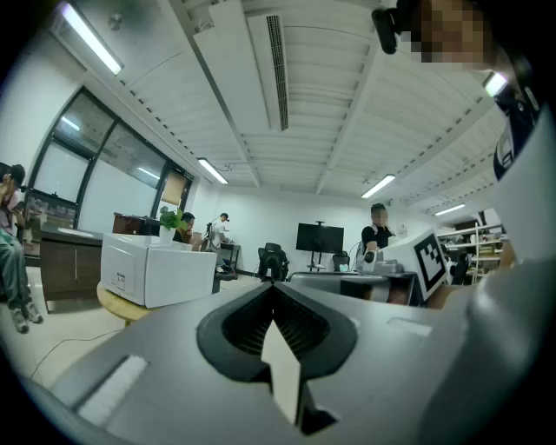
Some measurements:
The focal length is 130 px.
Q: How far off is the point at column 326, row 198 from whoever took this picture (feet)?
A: Around 12.3 ft.
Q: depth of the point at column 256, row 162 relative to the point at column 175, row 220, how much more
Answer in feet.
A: About 7.1 ft.
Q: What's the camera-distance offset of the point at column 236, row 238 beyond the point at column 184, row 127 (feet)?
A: 6.2 ft farther.
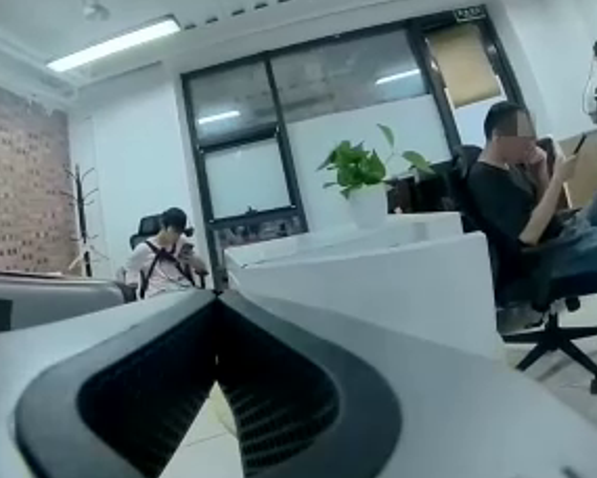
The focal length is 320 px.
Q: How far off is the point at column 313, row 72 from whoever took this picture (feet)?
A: Around 9.8 ft.
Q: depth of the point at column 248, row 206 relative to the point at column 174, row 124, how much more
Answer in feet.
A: About 1.4 ft.
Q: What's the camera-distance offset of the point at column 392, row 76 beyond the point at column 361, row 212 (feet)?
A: 7.6 ft farther.
